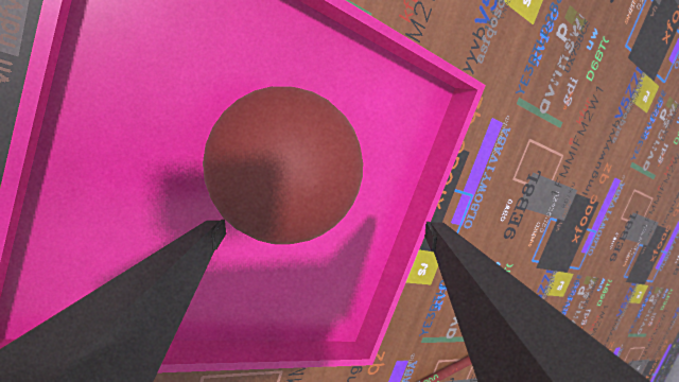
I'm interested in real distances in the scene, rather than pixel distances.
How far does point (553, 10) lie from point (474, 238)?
0.172 m

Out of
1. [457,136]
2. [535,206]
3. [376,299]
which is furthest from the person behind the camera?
[535,206]

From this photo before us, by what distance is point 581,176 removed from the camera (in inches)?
13.30

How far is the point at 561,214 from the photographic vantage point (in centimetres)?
34.1

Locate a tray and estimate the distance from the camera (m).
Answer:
(144,186), 0.168 m

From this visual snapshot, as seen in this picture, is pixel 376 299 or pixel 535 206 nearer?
pixel 376 299

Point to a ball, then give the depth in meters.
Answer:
[282,165], 0.127 meters

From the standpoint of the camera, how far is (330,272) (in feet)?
0.759

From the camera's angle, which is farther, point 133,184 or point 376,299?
point 376,299

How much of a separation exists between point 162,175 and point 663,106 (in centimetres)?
45.6

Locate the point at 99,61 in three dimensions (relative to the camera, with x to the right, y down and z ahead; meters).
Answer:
(-0.095, -0.051, 0.147)

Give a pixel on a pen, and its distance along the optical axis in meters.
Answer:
(448, 370), 0.319 meters

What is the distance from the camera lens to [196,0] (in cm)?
15.6

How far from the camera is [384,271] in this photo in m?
0.251

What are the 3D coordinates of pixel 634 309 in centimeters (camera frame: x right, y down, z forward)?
(38.9, 15.6, 49.1)

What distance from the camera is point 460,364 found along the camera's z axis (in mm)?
325

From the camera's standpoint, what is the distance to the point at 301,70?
7.31 inches

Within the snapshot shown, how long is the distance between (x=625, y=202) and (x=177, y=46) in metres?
0.442

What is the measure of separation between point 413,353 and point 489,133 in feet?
0.596

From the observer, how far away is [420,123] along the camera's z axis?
0.230m
